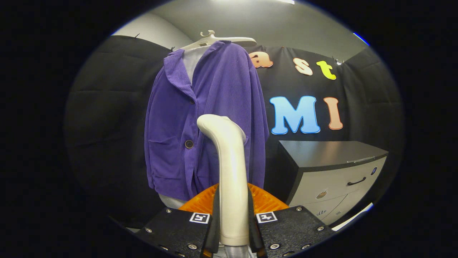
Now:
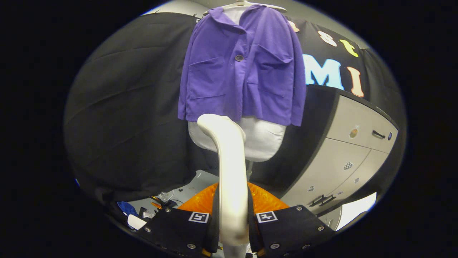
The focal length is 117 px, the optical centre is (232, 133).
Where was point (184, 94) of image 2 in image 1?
[149, 169]
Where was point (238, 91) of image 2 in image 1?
[188, 184]
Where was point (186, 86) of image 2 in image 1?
[149, 162]
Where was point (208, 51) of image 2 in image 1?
[162, 126]
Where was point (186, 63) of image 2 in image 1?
[146, 135]
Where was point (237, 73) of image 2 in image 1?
[185, 169]
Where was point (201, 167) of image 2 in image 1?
hidden
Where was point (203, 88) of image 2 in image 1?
[163, 168]
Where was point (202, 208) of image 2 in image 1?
on the gripper
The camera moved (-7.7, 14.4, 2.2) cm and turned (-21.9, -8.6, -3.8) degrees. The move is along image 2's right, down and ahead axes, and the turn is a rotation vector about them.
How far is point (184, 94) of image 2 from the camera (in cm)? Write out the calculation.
In image 1: (149, 169)
Lens distortion: too large to triangulate
Depth by eye ~ 38.0 cm
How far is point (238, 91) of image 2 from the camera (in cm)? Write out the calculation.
In image 1: (188, 184)
Lens distortion: too large to triangulate
Depth by eye ~ 25.1 cm
